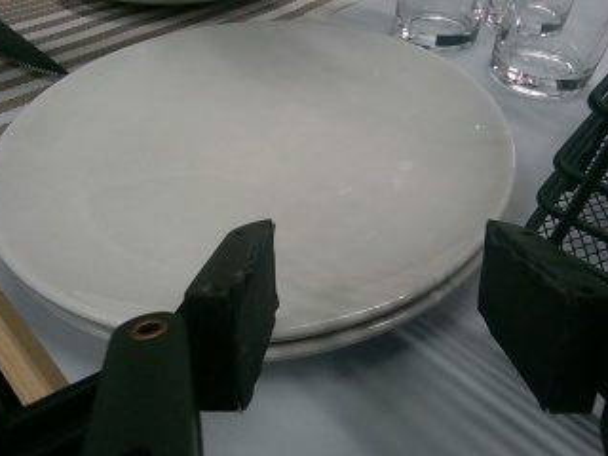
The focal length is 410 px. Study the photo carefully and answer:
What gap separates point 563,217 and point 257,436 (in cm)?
9.3

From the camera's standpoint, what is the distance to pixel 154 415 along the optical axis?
5.1 cm

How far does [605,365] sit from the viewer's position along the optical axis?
62 millimetres

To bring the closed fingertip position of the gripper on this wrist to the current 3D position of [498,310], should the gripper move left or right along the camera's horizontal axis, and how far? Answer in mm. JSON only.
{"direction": "right", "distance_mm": 21}

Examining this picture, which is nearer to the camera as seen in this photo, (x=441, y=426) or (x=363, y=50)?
(x=441, y=426)

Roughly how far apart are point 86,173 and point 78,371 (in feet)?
0.277

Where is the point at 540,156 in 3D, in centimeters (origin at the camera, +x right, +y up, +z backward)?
(11.2, 3.4, -18.6)

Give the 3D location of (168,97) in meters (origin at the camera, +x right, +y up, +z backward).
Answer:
(-0.069, 0.067, -0.218)

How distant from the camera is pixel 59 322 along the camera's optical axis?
0.463 ft

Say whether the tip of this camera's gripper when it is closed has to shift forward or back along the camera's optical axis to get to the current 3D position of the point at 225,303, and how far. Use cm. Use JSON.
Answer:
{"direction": "back", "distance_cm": 4.2}

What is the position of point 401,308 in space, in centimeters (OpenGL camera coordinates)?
(2.8, -2.3, -11.4)

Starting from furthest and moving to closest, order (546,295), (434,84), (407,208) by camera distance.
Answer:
(434,84) > (407,208) > (546,295)

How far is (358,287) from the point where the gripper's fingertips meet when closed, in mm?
29

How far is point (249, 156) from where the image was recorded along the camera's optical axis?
0.619 feet

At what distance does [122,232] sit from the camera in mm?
159

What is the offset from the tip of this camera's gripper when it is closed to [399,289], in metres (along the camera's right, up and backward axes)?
(0.008, -0.011, -0.003)

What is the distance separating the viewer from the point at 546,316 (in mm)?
67

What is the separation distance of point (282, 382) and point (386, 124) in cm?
12.9

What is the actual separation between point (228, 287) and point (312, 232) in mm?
87

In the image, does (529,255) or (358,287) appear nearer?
(529,255)

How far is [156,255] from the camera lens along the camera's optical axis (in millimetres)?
152

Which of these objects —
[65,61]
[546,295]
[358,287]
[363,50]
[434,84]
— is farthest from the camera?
[65,61]

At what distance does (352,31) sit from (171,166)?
12.5 cm

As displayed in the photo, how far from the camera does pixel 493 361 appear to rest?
121mm

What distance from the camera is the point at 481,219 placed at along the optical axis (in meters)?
0.137

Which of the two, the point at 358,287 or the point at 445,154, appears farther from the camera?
the point at 445,154

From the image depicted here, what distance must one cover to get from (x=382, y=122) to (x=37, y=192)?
146 mm
